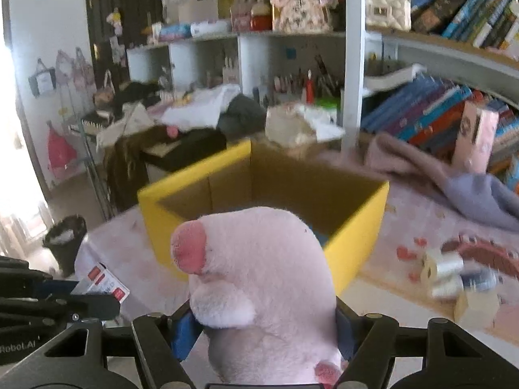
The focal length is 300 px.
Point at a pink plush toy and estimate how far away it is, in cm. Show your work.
Location: (262, 284)
Edge pixels: (200, 324), (332, 278)
Size in pixels = √((332 - 200)² + (324 - 278)²) = 140 px
Actual size ≈ 5.4 cm
Depth = focal length × actual size / size in pixels = 300 × 5.4 / 140 = 11.6 cm
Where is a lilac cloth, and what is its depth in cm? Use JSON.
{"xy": [475, 192], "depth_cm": 46.4}
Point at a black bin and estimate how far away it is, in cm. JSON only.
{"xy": [66, 240], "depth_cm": 120.8}
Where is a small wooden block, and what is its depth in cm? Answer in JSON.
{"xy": [476, 308], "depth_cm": 28.3}
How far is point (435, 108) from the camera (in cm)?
58.6
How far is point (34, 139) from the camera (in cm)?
185.9
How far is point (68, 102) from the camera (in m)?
1.961
